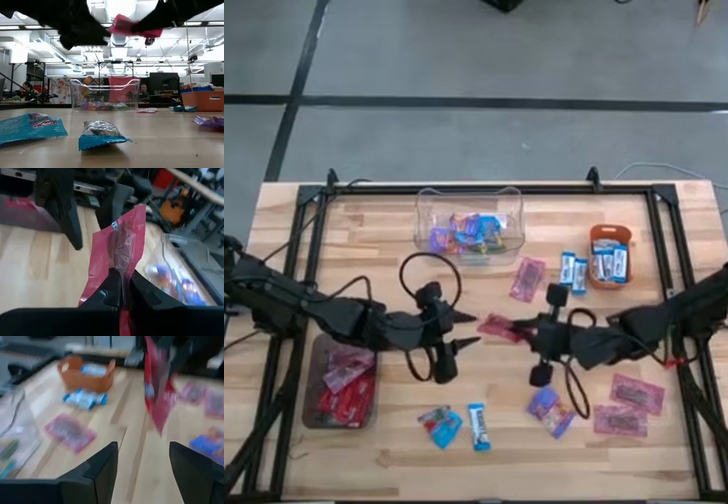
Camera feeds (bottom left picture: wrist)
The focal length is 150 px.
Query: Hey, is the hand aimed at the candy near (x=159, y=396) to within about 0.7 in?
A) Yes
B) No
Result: B
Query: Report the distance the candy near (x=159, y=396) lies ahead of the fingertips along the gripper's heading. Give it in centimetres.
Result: 0.9 cm.
